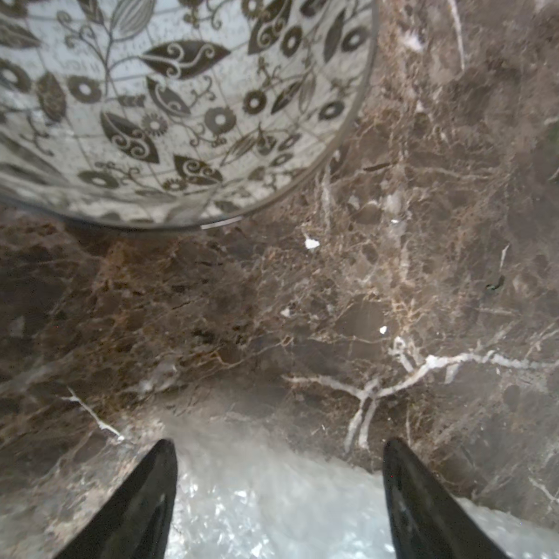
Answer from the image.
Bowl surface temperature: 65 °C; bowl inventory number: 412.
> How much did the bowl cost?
I can't tell the bowl's price from the photo.
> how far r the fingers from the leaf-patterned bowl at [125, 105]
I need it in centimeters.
11.5 cm
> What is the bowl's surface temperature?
The bowl's surface temperature is 65 °C.
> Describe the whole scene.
A brown stone-like surface with white and rusty veins fills most of the view. At the top left is part of a pale bowl decorated with dark leaves and round flowers. Along the bottom, two dark gripper fingers are in front of some crinkled, see-through plastic.
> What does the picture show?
A patterned bowl sits on a brown marbled surface, with clear plastic and two dark gripper fingers at the bottom.
